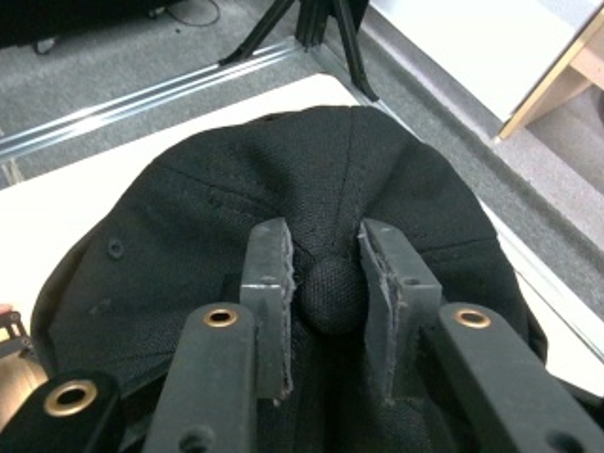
**Question:** Who is nearer to the camera, the spot at pixel <544, 433> or the spot at pixel <563, 350>?
[a] the spot at pixel <544, 433>
[b] the spot at pixel <563, 350>
**Answer:** [a]

**Question:** How much farther than the spot at pixel <344, 336> is the spot at pixel <14, 282> from the camera?
[a] 0.281m
[b] 0.132m
**Answer:** [a]

**Question:** What is the distance between the camera and the spot at pixel <210, 89>?
[a] 0.911m
[b] 0.584m
[c] 1.423m
**Answer:** [c]

**Question:** What's the distance to the spot at pixel <61, 114> from the camera position?
[a] 1.251m
[b] 2.011m
**Answer:** [a]

**Question:** How far back from the lens is the spot at pixel <601, 306>?
[a] 0.693m
[b] 2.081m
[c] 1.201m
**Answer:** [c]

**Question:** Give me the direct distance from the spot at pixel <601, 306> to the spot at pixel <210, 89>.
[a] 1.395m
[b] 0.887m
[c] 2.195m
[d] 3.452m
**Answer:** [a]

